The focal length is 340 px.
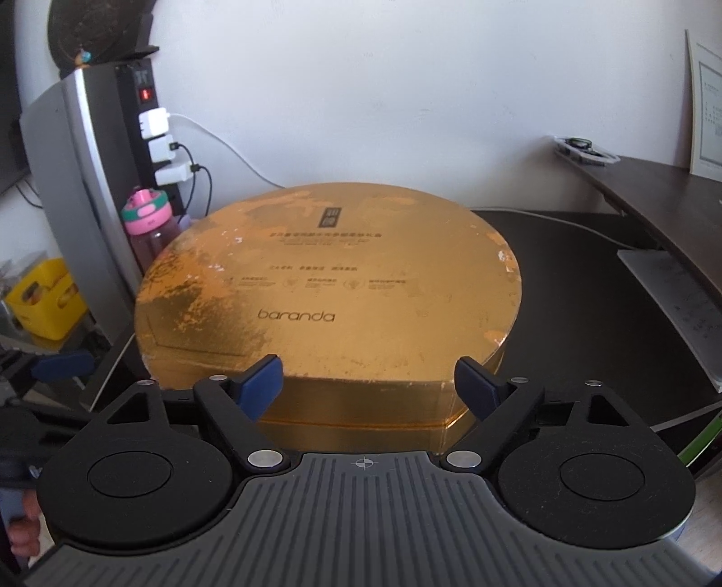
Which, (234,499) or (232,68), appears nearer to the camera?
(234,499)

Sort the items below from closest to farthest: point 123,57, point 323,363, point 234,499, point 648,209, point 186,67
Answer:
1. point 234,499
2. point 323,363
3. point 648,209
4. point 123,57
5. point 186,67

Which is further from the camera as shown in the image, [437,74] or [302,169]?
[302,169]

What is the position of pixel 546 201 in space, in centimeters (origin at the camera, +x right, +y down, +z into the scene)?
(33.9, -16.4, 56.6)

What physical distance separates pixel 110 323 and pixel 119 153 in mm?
366

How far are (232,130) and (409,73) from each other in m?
0.333

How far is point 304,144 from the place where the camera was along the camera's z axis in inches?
21.84

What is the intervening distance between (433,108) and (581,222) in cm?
34.1

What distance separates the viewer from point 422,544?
38mm

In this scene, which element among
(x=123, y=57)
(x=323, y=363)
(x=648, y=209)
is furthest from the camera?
(x=123, y=57)

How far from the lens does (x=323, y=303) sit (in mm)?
252

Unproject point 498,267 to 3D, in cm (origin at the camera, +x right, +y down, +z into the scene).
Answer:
(11.0, -1.7, 27.2)

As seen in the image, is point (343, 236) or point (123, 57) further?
point (123, 57)

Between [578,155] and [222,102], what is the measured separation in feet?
2.014

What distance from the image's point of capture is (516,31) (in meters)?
0.393

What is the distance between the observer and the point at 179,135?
21.42 inches

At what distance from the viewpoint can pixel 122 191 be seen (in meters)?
0.450

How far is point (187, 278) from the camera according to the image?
278 mm

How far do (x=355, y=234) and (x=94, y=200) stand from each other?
47.5cm

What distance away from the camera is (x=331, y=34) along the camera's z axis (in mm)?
434

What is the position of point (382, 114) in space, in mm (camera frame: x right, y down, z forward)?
(23, -289, 513)

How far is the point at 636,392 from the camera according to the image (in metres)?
0.248

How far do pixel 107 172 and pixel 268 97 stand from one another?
0.310 meters
